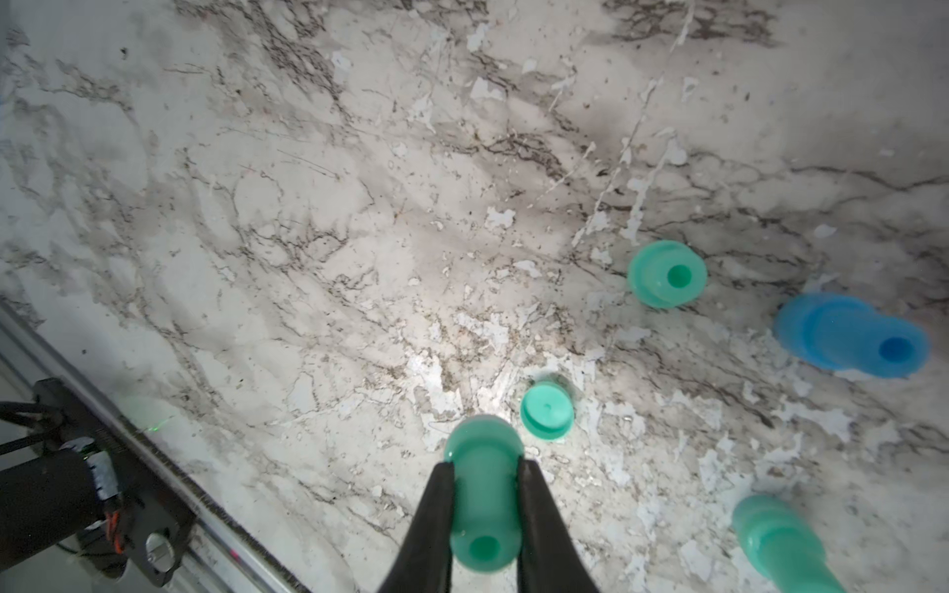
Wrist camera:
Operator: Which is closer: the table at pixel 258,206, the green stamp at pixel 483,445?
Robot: The green stamp.
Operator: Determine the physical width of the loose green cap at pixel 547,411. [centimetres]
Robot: 2.6 cm
